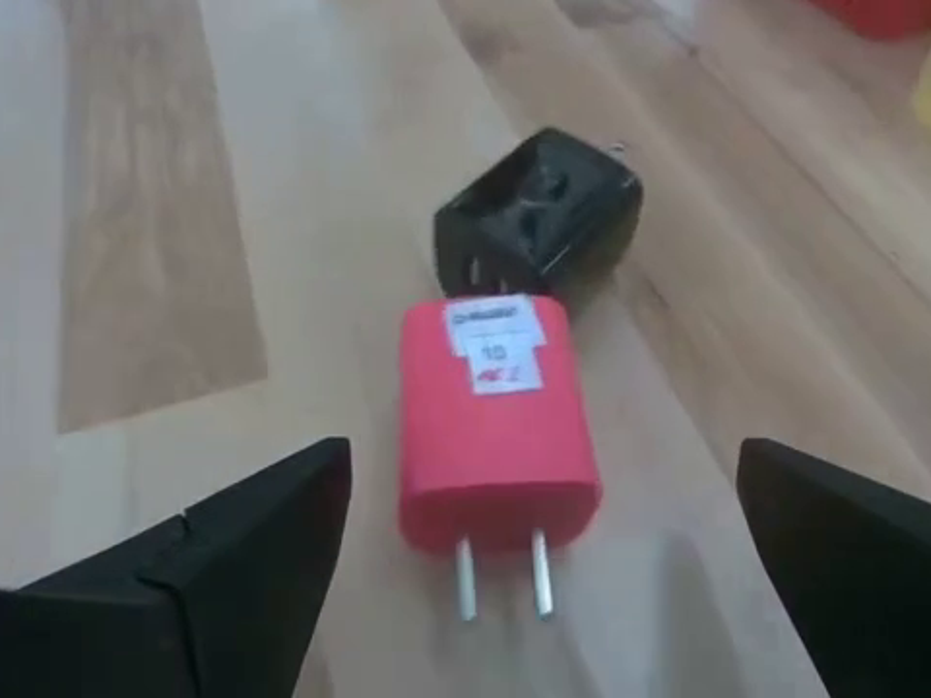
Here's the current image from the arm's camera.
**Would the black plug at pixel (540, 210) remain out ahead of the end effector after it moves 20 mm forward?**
yes

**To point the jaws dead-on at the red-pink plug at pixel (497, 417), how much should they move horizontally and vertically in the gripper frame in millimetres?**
left by 9 mm / up by 10 mm

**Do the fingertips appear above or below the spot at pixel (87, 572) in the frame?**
above

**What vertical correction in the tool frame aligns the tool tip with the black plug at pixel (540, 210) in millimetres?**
up by 37 mm

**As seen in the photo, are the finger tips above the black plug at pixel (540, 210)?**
no

